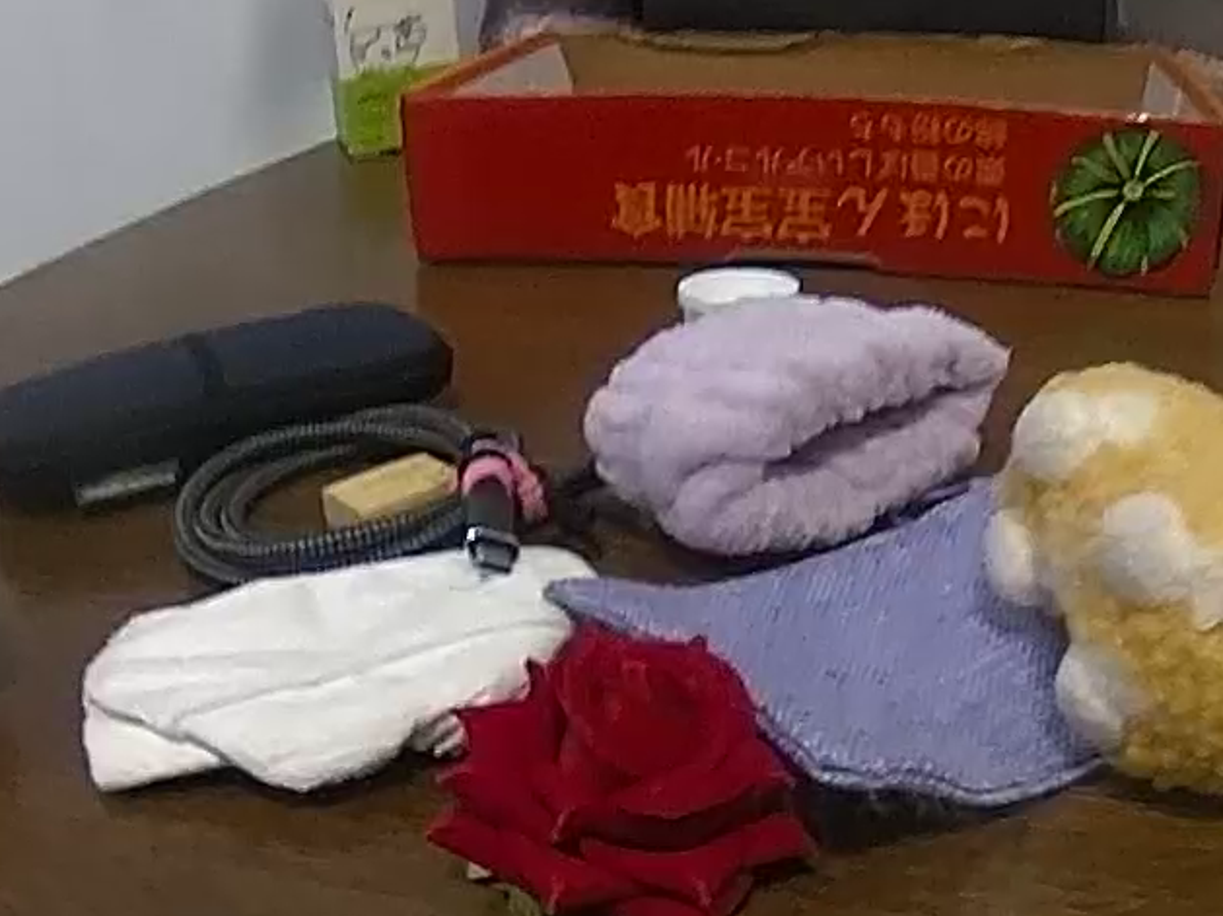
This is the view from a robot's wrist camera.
The vertical direction in the picture that takes the red box near (926, 154) to the white cloth near (300, 681) is down.
For the lilac towel near (763, 426) versus the white cloth near (300, 681) in the camera frame, the vertical direction is up.
Horizontal move in the image needed to bring the white cloth near (300, 681) to the lilac towel near (763, 426): right.
Answer: to be horizontally centred in the photo, the red box near (926, 154) moves left.
In distance from the camera, the lilac towel near (763, 426) compared with the red box near (926, 154) is closer.
